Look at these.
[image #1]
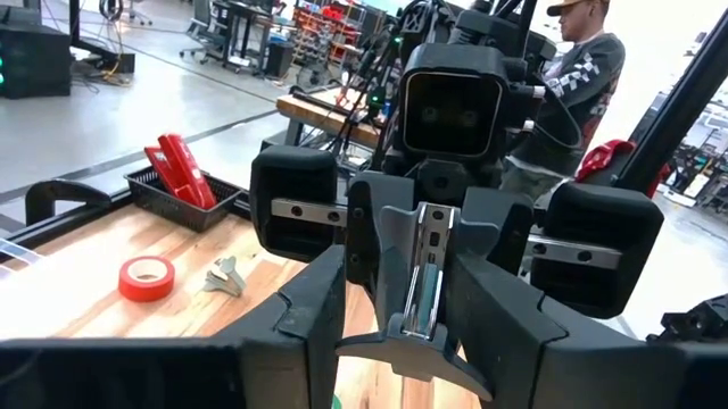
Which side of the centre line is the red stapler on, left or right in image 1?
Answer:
left
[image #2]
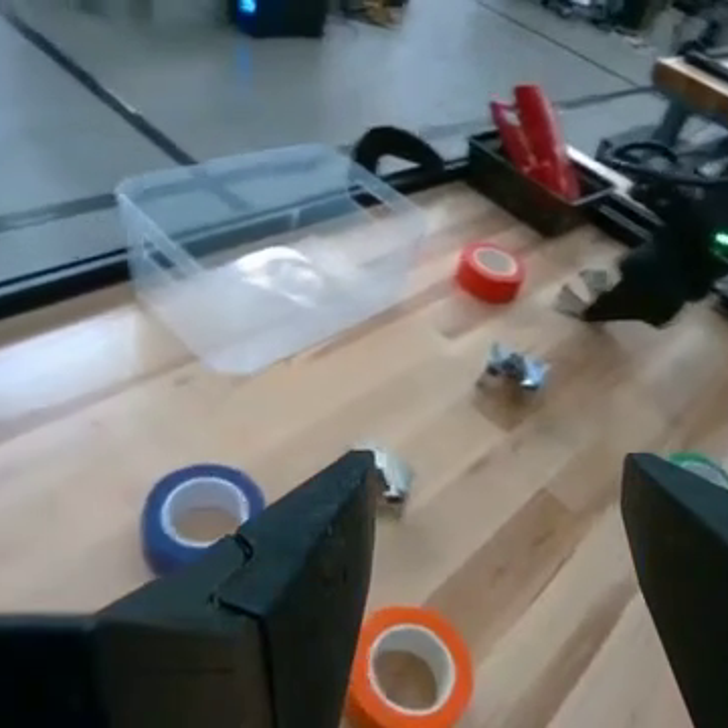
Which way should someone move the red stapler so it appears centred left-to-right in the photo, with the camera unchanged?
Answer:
left
